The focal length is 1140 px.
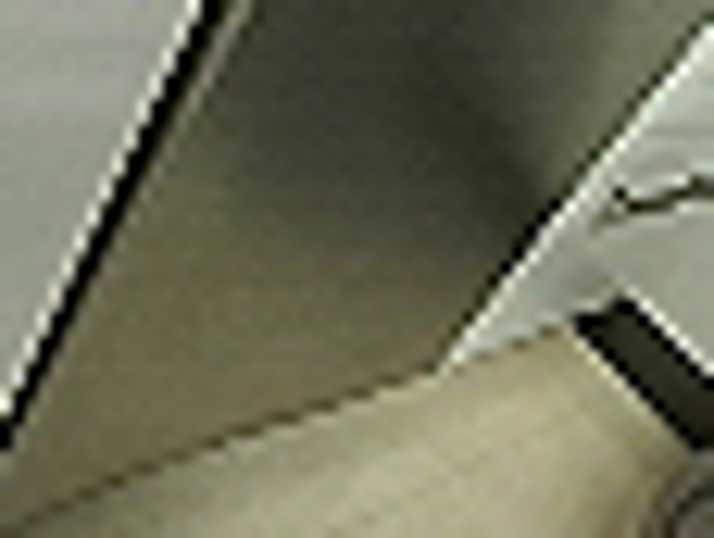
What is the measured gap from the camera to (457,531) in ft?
4.36

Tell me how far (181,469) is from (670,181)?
2.373ft

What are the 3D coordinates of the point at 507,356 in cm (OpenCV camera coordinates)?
(22.4, 13.0, 166.7)

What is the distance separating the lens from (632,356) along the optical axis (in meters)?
1.77

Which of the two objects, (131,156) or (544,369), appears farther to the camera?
(544,369)

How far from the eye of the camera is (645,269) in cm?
172.3

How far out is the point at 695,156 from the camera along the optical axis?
1442mm

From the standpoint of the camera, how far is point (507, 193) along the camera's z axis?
1106 mm

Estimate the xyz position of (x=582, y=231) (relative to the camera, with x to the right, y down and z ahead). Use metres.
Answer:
(0.276, -0.046, 1.367)

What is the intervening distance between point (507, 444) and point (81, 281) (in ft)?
2.85

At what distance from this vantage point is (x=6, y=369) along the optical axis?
0.78 metres

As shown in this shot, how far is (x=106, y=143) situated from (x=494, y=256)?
2.114 ft

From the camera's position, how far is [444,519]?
133.6cm

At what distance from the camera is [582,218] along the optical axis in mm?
1330

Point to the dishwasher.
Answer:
(382, 156)

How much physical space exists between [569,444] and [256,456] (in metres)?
0.51
